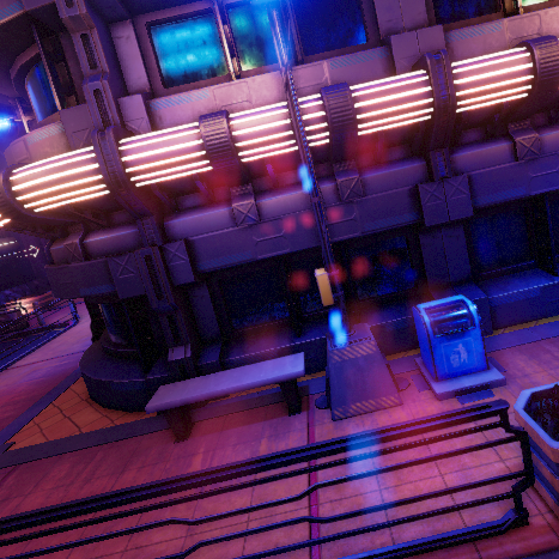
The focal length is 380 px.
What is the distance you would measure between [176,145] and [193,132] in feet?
1.03

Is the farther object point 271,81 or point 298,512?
point 271,81

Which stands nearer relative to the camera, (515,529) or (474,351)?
(515,529)

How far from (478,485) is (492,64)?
5441 mm

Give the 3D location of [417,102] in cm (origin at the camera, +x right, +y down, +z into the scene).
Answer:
(204, -263, 527)

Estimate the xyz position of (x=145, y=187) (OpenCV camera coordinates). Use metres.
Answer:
(-2.09, -1.49, 6.22)

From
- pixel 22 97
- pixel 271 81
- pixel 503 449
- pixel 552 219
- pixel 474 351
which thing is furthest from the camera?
pixel 22 97

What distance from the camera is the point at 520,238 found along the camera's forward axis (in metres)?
7.17

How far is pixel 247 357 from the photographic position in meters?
7.35

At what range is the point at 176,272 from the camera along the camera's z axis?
6887mm

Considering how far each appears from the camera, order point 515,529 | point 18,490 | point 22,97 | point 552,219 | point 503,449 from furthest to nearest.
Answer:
point 22,97, point 552,219, point 18,490, point 503,449, point 515,529

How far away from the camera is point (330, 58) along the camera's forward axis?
235 inches

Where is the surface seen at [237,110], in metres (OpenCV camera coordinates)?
(-0.68, -2.84, 6.27)

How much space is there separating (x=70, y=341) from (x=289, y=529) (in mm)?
12537

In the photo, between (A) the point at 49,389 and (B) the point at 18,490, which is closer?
(B) the point at 18,490

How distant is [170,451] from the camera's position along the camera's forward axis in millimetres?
6306

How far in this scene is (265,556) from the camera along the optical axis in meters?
3.72

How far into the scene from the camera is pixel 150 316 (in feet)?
25.0

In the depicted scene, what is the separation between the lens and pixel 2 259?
108ft

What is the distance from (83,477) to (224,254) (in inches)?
154

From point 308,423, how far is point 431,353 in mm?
2116

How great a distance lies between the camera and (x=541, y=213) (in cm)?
678

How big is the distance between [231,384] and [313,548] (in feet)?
8.57
